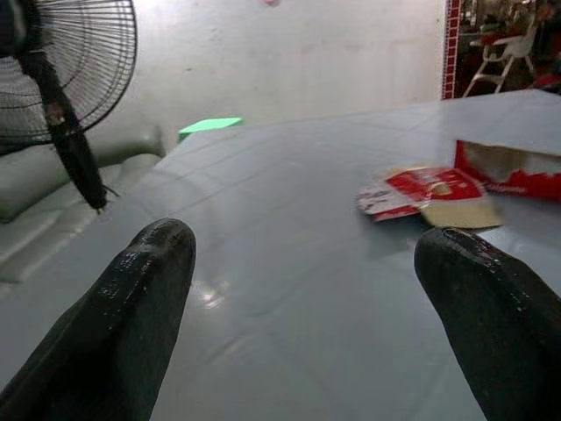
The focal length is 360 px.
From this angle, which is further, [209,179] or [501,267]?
[209,179]

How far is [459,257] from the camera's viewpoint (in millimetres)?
83

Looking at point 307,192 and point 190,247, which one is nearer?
point 190,247

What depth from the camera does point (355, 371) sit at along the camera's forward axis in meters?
0.20

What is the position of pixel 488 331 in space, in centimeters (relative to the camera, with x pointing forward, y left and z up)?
(7.3, -4.2, -2.5)

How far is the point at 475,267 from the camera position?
0.08 m

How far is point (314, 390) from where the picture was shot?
189 millimetres

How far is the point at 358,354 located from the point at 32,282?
30.6 centimetres

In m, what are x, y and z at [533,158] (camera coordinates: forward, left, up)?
(0.328, -0.232, 0.046)

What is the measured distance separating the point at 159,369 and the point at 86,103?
785 mm

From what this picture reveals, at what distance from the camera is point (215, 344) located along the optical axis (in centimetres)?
22.8

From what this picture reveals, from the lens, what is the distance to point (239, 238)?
0.35 m

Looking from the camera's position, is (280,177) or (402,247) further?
(280,177)

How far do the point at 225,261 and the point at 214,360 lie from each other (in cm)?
11.0

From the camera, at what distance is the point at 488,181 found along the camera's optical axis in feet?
1.19

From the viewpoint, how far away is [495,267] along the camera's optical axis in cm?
7.4

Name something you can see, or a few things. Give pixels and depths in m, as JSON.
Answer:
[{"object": "flattened red carton", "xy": [425, 194], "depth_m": 0.339}]

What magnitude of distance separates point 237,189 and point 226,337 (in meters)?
0.27
